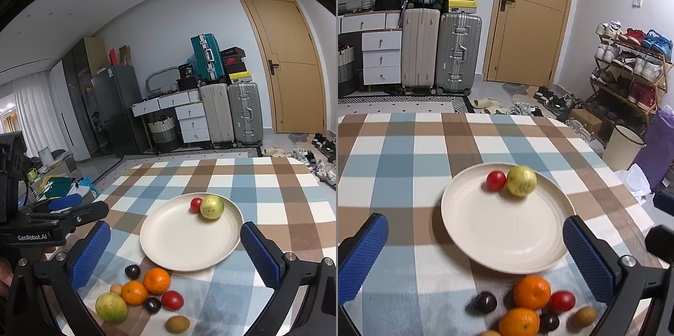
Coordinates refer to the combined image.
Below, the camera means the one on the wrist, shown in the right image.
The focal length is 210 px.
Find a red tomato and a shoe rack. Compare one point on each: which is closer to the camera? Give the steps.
Red tomato: at (496, 180), depth ≈ 32.0 cm
Shoe rack: at (631, 70), depth ≈ 108.9 cm
Depths: 32.0 < 108.9
Closer to the camera: red tomato
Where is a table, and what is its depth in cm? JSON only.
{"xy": [351, 179], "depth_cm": 30.5}
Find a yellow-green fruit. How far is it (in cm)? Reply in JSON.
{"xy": [521, 181], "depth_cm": 30.1}
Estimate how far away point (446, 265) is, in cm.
22.3
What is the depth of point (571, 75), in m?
2.194
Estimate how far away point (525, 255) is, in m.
0.244
